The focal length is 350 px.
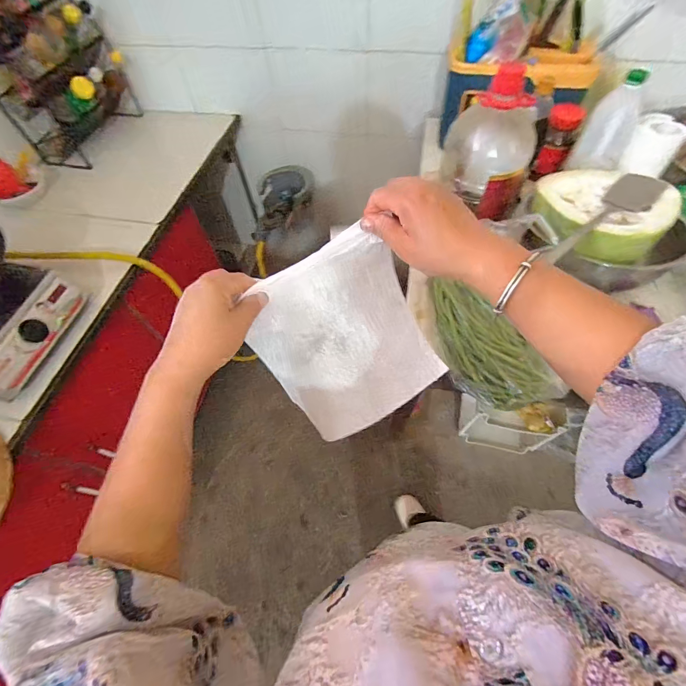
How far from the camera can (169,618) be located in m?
0.265

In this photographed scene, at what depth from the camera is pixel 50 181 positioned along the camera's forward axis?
45.59 inches

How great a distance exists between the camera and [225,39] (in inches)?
46.33

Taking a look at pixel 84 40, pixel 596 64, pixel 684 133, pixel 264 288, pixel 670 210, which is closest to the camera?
pixel 264 288

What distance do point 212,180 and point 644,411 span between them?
62.14 inches

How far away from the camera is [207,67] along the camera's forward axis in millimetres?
1238

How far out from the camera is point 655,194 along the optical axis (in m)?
0.648

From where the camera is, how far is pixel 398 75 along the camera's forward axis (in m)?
1.139

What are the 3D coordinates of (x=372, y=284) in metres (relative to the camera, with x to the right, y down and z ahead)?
(0.034, -0.066, 0.397)

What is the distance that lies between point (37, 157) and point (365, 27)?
1.137 m

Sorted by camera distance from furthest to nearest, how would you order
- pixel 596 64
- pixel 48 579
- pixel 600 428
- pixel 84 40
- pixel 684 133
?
pixel 84 40, pixel 596 64, pixel 684 133, pixel 600 428, pixel 48 579

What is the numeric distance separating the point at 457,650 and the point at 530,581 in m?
0.058

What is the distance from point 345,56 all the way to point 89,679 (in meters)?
1.487

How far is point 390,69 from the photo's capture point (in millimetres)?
1133

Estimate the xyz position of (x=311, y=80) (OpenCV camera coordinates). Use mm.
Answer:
(-110, -923, 1236)

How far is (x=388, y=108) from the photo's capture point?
1.212m

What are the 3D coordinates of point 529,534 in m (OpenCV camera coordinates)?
(0.138, 0.141, 0.260)

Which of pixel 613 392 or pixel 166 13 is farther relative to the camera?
pixel 166 13

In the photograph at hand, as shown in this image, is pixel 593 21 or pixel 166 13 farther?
pixel 166 13

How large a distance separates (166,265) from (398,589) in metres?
1.111

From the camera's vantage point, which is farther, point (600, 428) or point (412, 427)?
point (412, 427)

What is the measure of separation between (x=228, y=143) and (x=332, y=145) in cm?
41.9

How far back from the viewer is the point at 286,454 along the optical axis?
141.3 cm
